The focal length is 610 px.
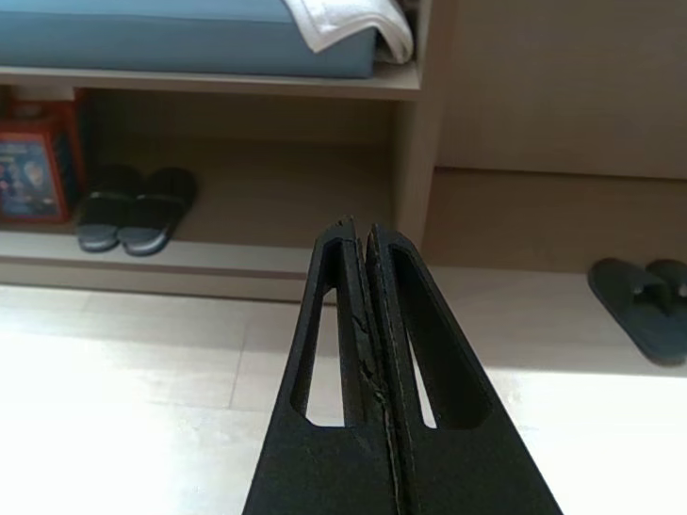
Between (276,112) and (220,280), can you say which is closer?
(220,280)

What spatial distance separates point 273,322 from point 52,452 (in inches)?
16.23

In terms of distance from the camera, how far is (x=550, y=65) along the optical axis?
4.511 ft

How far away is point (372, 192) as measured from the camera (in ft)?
4.243

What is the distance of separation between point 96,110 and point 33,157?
322 millimetres

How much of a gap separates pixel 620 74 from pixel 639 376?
705 mm

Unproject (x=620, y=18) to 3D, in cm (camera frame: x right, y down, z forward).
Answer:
(58.3, -50.5, 130.8)

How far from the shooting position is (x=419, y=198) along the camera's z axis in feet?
3.250

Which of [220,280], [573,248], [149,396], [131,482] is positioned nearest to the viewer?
[131,482]

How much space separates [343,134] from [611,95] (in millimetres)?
615

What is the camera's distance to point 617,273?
1192 mm

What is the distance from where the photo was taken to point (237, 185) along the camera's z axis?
50.93 inches

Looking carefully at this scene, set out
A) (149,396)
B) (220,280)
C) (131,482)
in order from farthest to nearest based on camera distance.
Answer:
(220,280) → (149,396) → (131,482)

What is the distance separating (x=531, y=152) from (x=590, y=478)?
85.1 centimetres

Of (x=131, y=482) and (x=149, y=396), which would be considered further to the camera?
(x=149, y=396)

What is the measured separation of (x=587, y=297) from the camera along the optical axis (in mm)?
1188

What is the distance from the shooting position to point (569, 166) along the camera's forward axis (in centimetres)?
151.9

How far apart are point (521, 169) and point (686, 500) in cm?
86.9

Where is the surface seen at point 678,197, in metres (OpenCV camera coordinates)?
(0.790, -0.142, 1.467)

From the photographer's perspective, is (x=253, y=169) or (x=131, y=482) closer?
(x=131, y=482)

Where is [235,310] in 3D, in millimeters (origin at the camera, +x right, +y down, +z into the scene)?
(-200, 97, 1116)

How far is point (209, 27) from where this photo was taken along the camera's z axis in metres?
0.863

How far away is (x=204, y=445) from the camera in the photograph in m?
0.888
